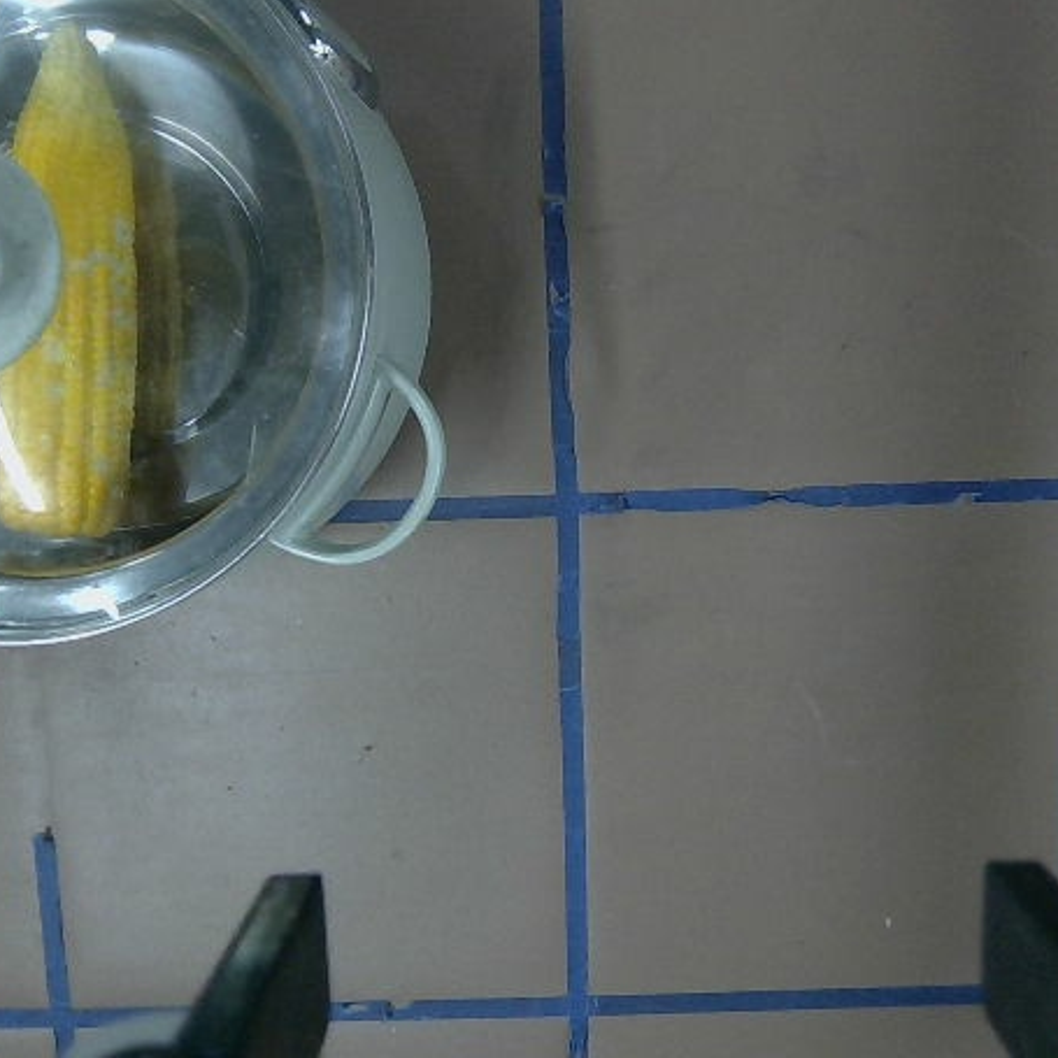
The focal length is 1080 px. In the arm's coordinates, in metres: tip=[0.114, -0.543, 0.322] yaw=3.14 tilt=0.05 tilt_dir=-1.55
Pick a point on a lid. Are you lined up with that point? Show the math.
Lid: pixel (215, 131)
Spot straight below the gripper: (598, 587)
Error right in the image: about -0.147 m
Error up in the image: about 0.190 m
Image right, in the arm's axes = (cos(yaw), sin(yaw)) = (cos(3.14), sin(3.14)) = (-1.000, 0.002)
Image up, in the arm's axes = (-sin(yaw), cos(yaw)) = (-0.002, -1.000)
Move = error right * image right + error up * image up = -0.147 * (-1.000, 0.002) + 0.190 * (-0.002, -1.000) = (0.147, -0.190) m
Target = tip + move = (0.114, -0.543) + (0.147, -0.190) = (0.261, -0.733) m
Distance to move = sqrt(0.147^2 + (-0.190)^2) = 0.240 m
Lined up (within 0.02 m)? 0.240 >= 0.02, so no
